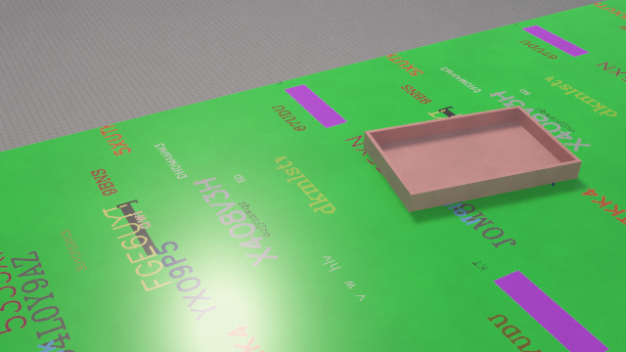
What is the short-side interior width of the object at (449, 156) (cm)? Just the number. 7.8
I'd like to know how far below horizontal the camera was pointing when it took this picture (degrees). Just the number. 35
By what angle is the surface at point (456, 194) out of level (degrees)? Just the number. 90
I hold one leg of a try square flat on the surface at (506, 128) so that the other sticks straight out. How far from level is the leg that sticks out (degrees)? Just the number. 90
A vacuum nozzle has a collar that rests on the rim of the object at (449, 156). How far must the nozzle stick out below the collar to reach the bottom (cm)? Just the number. 1.2
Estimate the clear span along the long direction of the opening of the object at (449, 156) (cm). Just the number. 12.8
